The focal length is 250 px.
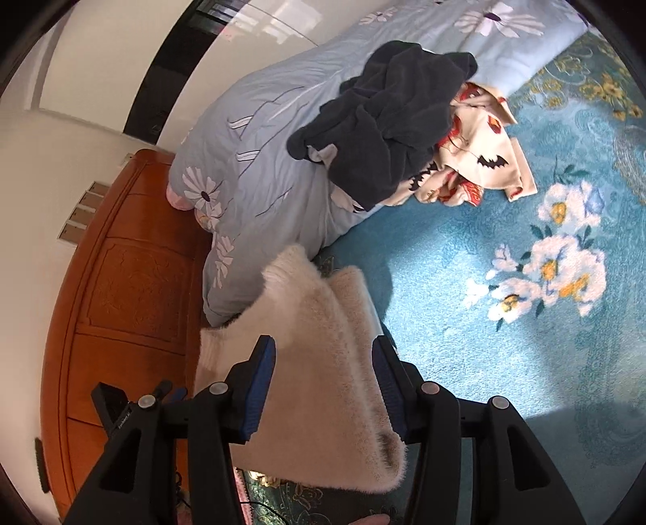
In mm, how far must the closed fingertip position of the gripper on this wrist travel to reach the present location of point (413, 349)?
218

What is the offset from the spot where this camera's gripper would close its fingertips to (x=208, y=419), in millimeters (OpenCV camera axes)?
(-36, 7, -69)

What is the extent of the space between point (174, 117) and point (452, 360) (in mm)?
1707

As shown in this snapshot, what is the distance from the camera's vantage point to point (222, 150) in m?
0.655

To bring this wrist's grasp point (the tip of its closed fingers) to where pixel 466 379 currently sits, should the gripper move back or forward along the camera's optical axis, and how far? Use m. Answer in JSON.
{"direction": "forward", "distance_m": 0.106}

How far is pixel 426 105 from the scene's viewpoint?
252 millimetres

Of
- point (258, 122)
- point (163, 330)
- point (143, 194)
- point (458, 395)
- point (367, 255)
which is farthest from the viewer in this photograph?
point (143, 194)

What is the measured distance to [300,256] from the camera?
0.706 ft

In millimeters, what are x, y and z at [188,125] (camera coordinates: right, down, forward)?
(-822, -934, 1148)

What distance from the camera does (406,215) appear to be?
365 millimetres

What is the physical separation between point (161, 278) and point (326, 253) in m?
0.617

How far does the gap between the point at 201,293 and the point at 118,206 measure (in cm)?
55.0

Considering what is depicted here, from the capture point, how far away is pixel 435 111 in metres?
0.248

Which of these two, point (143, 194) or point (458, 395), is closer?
point (458, 395)

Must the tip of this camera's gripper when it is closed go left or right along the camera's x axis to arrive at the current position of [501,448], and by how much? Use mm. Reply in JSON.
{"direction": "right", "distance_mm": 49}

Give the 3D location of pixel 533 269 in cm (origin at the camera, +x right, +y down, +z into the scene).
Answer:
(24.1, -0.9, 20.5)

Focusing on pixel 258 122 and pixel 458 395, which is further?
pixel 258 122

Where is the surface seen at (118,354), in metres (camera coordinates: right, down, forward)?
(-0.581, 0.220, 0.499)

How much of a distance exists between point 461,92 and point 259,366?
0.425m

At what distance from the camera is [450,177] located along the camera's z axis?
11.60 inches

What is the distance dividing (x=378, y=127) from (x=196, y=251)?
0.847 meters

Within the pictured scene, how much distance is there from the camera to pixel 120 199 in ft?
2.494

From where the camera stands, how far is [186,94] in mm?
973

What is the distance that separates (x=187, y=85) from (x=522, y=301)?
5.428 feet

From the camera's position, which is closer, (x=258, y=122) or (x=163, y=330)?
(x=258, y=122)

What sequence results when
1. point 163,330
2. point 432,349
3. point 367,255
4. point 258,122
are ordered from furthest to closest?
point 163,330, point 258,122, point 367,255, point 432,349

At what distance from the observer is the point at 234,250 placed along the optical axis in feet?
2.033
